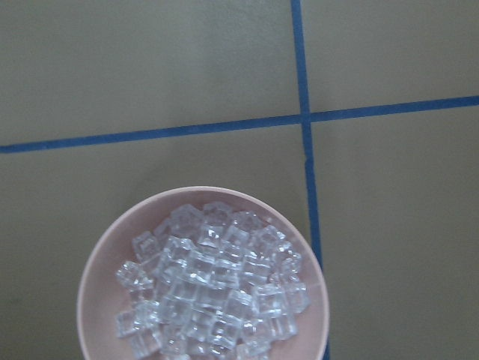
How wide does the hand have to open to take the ice at [130, 275] in cm?
=> 2.8 centimetres
